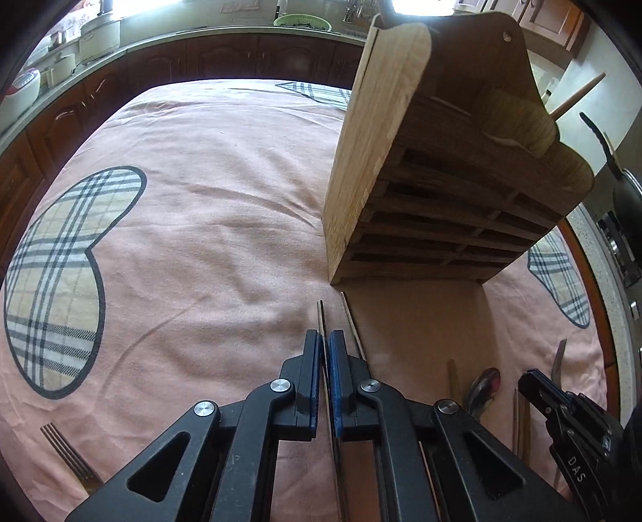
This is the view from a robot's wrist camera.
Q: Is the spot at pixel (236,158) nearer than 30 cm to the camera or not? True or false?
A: True.
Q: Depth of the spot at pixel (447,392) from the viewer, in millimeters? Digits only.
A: 142
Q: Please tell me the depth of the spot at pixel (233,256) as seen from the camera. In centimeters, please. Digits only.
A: 15.7
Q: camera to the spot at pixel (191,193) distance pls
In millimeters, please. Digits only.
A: 176
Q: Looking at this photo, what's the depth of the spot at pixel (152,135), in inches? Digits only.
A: 8.2
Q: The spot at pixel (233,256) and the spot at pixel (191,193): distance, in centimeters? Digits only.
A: 7.5
